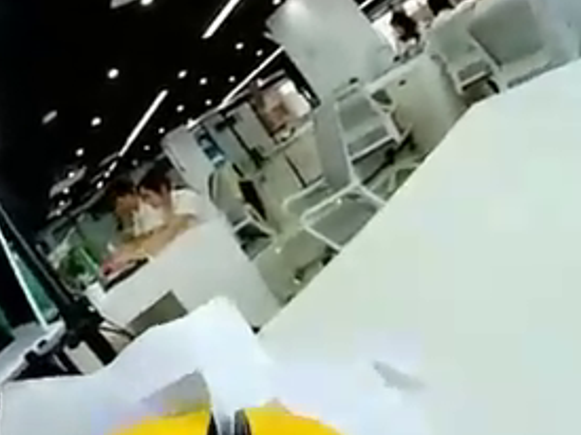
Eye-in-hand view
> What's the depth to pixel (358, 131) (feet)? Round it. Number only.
11
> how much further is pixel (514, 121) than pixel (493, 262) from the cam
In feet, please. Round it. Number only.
1
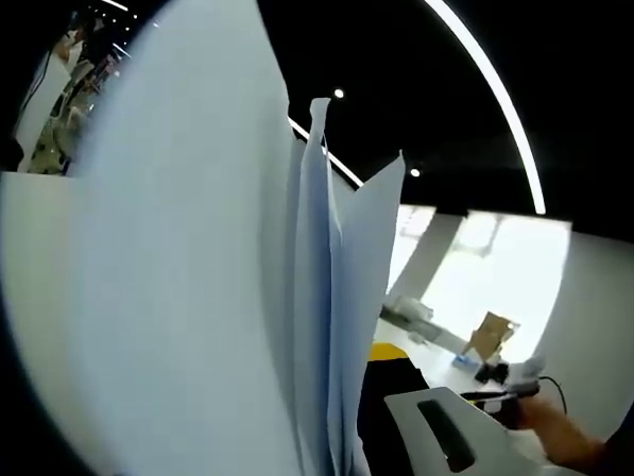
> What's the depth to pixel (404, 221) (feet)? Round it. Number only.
13
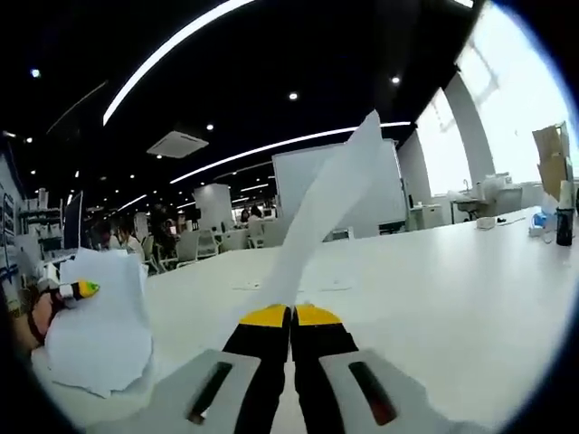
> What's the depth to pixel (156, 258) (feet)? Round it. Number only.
7
